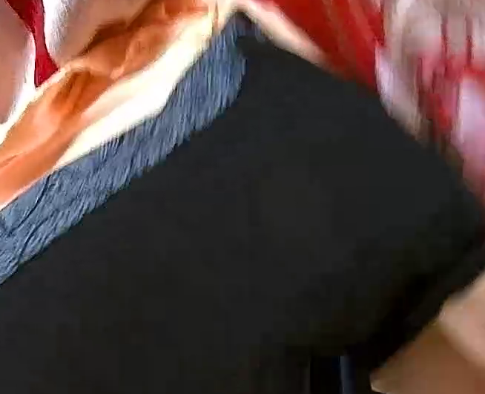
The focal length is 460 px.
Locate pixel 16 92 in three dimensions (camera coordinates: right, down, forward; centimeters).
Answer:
(-12.8, -6.0, 23.0)

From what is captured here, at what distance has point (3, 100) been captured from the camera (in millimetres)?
232

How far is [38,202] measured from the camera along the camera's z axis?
19.9 cm

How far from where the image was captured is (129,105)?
0.235 m

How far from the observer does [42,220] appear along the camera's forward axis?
19.4 centimetres

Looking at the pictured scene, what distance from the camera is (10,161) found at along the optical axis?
0.232m

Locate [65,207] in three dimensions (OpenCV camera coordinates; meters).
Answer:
(-0.079, 0.003, 0.193)

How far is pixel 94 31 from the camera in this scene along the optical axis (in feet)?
0.729

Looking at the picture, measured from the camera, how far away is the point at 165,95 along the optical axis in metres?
0.229

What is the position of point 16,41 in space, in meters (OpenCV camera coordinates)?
(-0.122, -0.084, 0.212)

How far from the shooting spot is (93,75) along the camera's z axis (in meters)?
0.239

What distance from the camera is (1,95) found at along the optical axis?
0.230 meters
